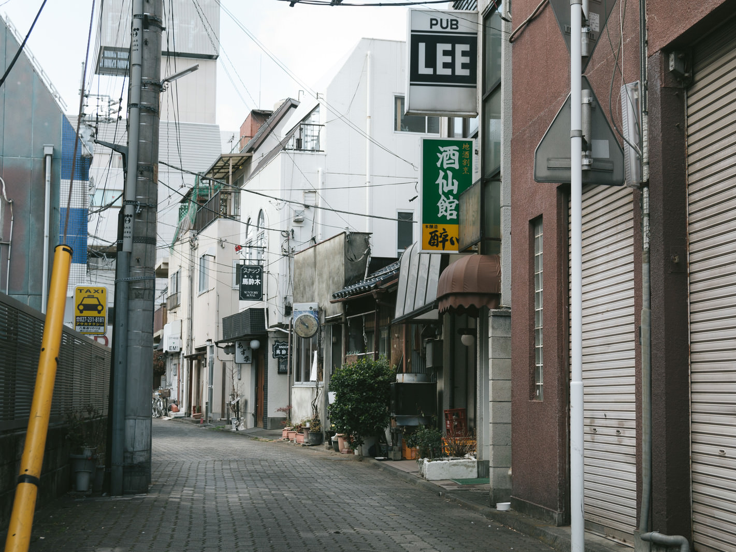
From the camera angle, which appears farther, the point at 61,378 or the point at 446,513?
the point at 61,378

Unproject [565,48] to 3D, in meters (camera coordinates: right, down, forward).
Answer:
(2.28, -2.63, 10.14)

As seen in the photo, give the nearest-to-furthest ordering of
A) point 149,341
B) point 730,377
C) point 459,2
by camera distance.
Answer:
point 730,377 → point 149,341 → point 459,2

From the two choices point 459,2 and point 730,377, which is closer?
point 730,377

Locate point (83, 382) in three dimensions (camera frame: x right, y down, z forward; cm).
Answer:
(-519, 194, 1609)

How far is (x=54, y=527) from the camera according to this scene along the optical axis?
9951 millimetres

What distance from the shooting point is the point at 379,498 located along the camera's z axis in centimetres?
1302

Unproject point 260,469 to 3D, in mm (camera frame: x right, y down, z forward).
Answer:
(-2117, 3831, 17413)

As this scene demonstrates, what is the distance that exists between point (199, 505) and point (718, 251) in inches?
305

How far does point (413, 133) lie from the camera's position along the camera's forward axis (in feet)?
97.7

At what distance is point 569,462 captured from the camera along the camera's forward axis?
32.0 feet

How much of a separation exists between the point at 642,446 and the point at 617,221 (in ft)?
7.55

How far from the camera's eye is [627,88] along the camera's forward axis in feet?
26.2

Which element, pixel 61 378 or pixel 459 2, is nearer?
pixel 61 378

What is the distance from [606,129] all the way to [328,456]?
15300mm

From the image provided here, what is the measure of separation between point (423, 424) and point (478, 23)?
8.07m

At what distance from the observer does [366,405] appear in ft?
63.1

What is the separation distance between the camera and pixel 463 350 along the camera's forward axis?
1782cm

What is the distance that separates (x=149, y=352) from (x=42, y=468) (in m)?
2.61

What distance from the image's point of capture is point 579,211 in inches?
254

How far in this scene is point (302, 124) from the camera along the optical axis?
3088 cm

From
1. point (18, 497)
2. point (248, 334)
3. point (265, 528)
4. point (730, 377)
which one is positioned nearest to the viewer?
point (18, 497)

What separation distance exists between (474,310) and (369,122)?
668 inches
